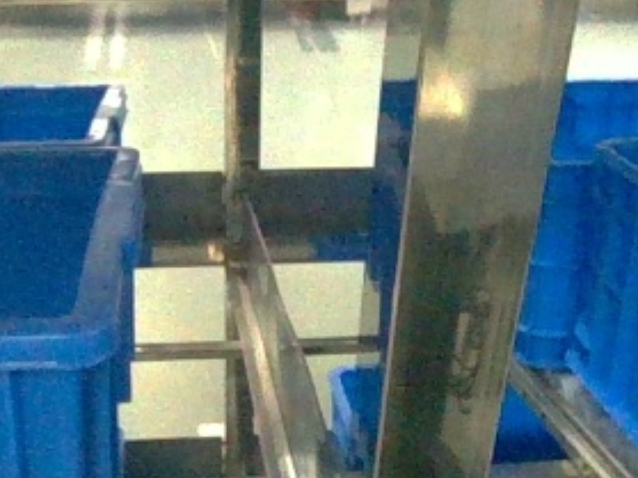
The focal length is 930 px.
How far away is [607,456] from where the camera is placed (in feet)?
1.99

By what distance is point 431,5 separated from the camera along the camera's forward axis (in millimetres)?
223

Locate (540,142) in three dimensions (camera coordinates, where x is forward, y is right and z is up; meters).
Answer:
(0.256, 0.060, 0.026)

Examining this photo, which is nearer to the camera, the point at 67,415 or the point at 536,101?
the point at 536,101

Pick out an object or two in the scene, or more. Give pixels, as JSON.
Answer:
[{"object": "steel post", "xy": [483, 243]}]

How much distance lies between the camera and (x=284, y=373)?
0.71 meters

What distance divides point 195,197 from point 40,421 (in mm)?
718

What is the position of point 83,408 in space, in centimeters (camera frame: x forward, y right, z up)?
(37.5, -9.7, -7.0)

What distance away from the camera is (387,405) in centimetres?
28.3

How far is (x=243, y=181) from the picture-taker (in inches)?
41.27

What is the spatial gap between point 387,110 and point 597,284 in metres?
0.41

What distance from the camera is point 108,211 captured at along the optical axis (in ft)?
1.68

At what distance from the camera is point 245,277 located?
0.93 metres

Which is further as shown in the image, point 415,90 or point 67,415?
point 67,415

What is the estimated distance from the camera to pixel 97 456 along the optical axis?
1.291 feet

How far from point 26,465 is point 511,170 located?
243mm

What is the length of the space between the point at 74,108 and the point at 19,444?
61.2cm
